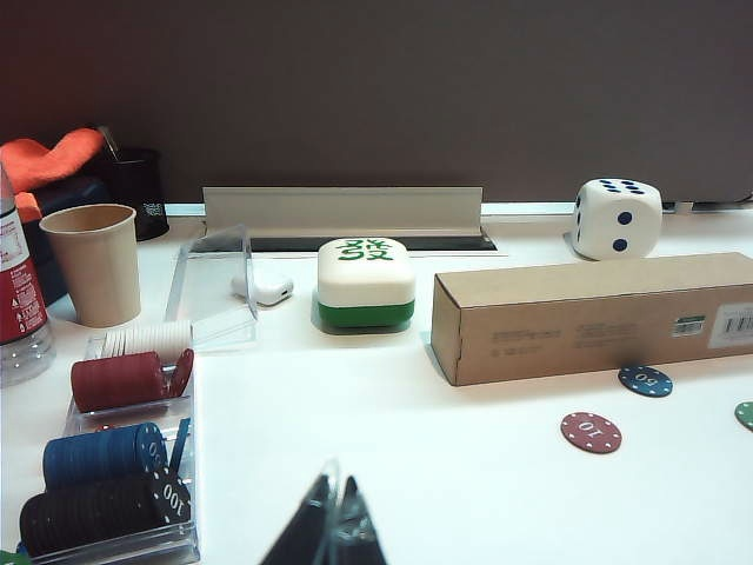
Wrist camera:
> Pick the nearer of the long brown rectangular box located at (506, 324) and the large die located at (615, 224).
The long brown rectangular box.
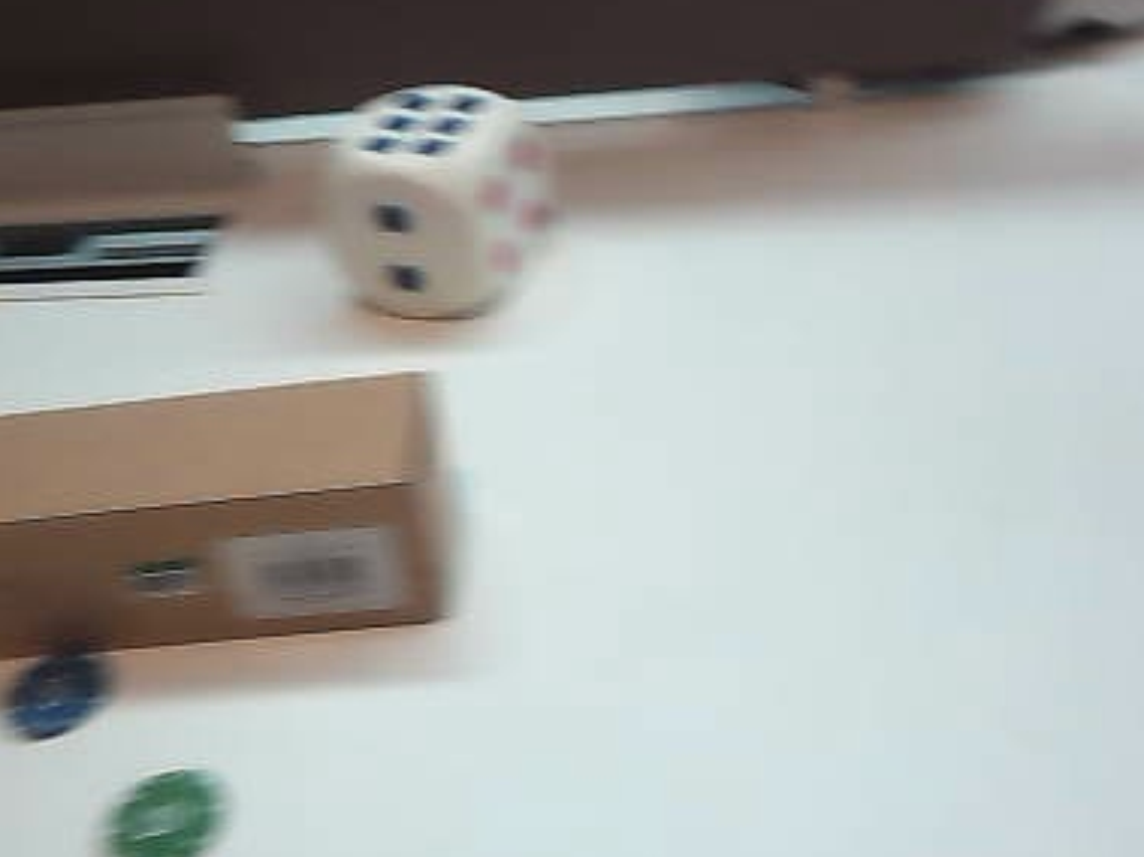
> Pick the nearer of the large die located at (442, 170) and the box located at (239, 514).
The box.
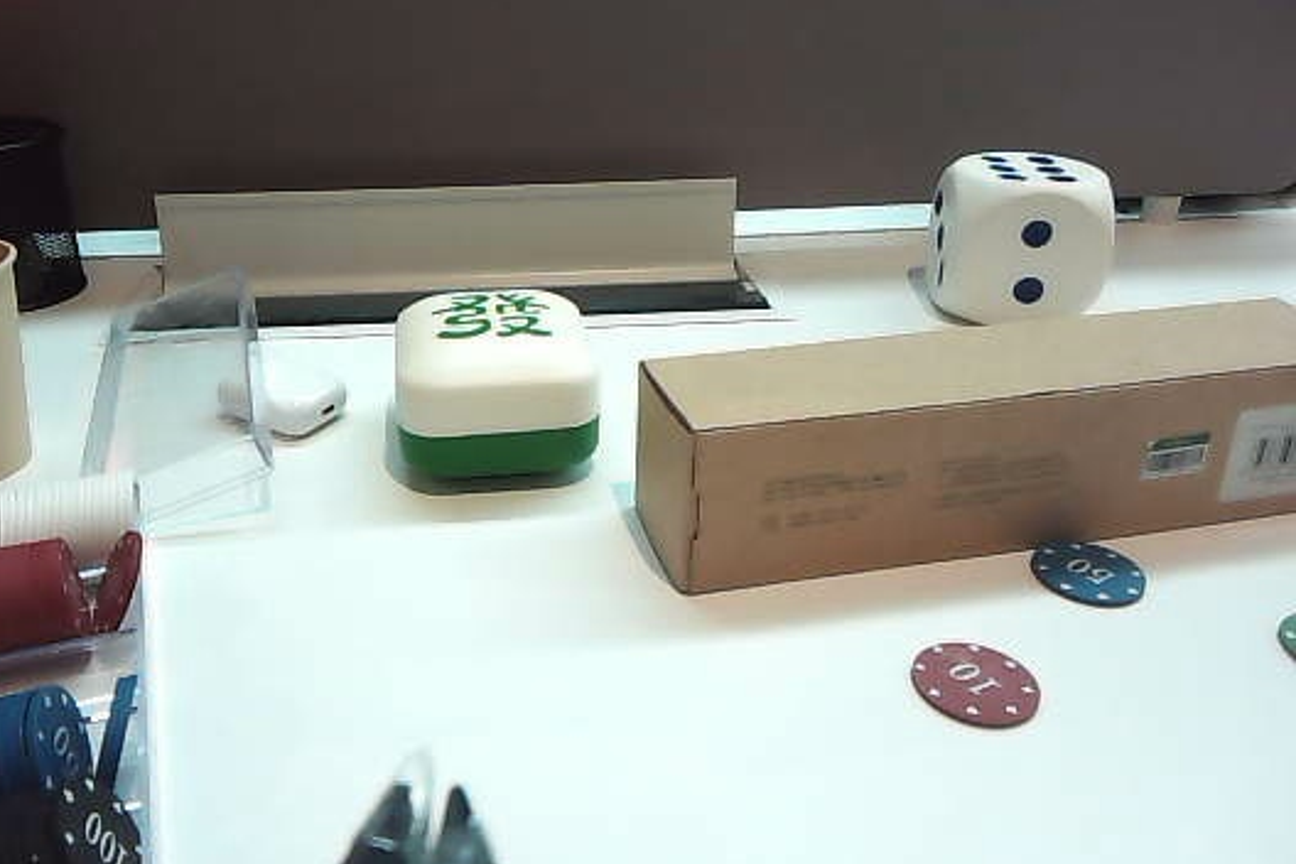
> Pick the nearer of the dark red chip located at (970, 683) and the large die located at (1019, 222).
The dark red chip.
